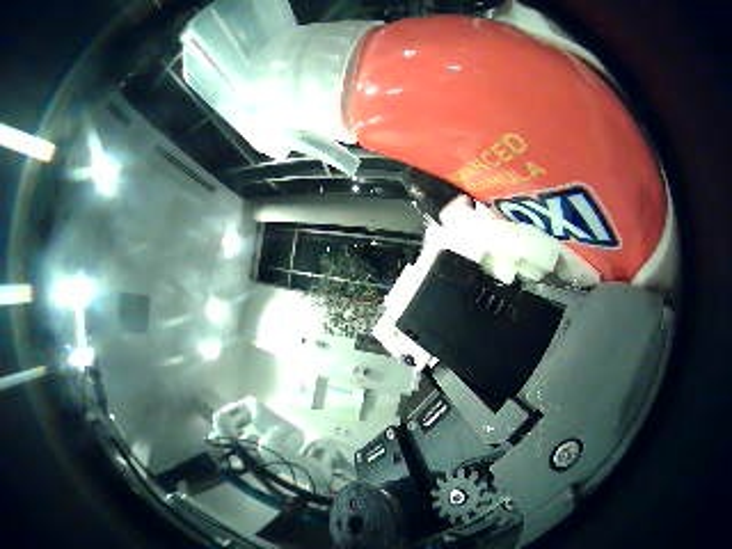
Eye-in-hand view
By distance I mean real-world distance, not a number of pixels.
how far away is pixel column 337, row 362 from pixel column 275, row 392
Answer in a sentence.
Taking depth into account, pixel column 275, row 392 and pixel column 337, row 362 are 1.94 m apart.
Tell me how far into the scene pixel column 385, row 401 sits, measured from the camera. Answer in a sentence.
The photo places pixel column 385, row 401 at a depth of 3.45 m.
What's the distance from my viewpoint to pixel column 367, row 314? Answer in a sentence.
Pixel column 367, row 314 sits 2.56 m from the camera.
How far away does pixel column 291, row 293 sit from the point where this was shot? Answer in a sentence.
Pixel column 291, row 293 lies at roughly 3.95 m from the camera.
